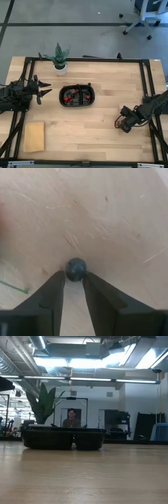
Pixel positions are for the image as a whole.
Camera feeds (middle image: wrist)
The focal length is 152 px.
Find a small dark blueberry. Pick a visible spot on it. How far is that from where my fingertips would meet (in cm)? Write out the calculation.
Where the fingertips would meet: pixel (77, 277), depth ≈ 10.9 cm
Small dark blueberry: pixel (75, 269), depth ≈ 10.1 cm
Forward = object depth − fingertip depth = 10.1 − 10.9 = -0.8 cm
Right of the fingertips ≈ -0.2 cm
Down from the fingertips ≈ -0.7 cm
Straight-line distance = √(forward² + right² + down²) = √((-0.8)² + (-0.2)² + (-0.7)²) = 1.1 cm
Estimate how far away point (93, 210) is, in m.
0.098
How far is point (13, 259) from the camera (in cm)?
10.9
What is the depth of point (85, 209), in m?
0.098
